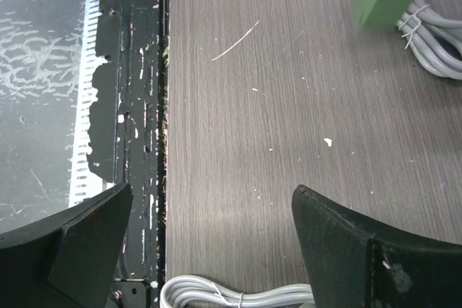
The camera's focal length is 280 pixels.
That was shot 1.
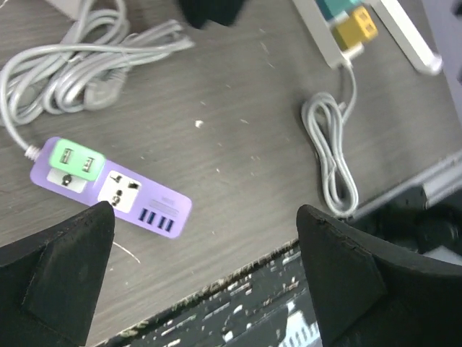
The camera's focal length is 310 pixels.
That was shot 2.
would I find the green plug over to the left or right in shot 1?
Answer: right
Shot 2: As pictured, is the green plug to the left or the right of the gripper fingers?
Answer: left
